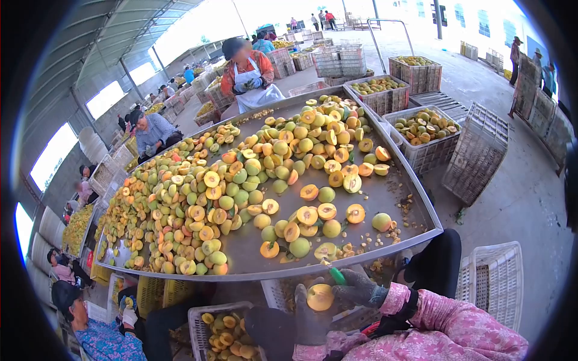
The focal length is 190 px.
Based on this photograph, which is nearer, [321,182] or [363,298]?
[363,298]

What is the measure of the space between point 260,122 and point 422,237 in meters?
1.137

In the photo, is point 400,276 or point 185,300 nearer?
point 400,276

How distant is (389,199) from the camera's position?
58.2cm

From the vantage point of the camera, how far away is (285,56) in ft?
8.249

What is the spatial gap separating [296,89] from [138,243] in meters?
1.733

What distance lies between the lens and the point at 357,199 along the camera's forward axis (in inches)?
24.10

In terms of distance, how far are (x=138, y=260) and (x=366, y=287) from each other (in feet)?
3.389

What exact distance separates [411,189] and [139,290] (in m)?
1.557

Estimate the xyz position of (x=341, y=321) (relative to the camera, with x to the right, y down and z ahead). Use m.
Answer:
(0.143, 0.442, 0.475)

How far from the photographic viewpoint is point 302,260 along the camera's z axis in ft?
1.771

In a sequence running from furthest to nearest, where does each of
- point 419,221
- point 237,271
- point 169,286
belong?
point 169,286 > point 237,271 > point 419,221

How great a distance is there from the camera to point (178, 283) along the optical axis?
79.4 cm

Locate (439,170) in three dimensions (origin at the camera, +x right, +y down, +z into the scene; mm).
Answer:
(938, -106, 964)

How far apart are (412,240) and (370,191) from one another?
0.244 m

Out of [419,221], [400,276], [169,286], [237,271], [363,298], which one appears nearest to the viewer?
[363,298]

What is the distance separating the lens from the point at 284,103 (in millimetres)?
1168

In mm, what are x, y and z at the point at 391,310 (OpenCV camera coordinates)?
(185, 245, 272)

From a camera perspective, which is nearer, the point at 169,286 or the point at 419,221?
the point at 419,221

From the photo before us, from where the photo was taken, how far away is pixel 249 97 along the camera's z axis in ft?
4.710

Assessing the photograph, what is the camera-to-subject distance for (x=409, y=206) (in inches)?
21.46

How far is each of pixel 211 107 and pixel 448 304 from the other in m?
2.624

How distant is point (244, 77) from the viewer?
1.283 meters
